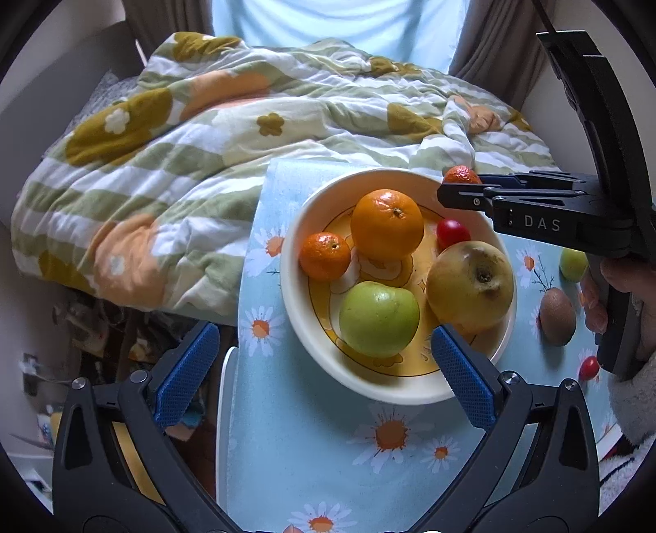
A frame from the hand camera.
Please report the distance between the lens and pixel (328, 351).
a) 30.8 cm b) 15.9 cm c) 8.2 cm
b
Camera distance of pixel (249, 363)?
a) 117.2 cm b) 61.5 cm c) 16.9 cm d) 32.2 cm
c
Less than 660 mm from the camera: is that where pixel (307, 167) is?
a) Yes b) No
a
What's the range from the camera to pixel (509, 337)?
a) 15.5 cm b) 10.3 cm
a
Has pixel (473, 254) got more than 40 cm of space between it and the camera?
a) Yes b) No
b
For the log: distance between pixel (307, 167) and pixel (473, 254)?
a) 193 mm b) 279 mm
a
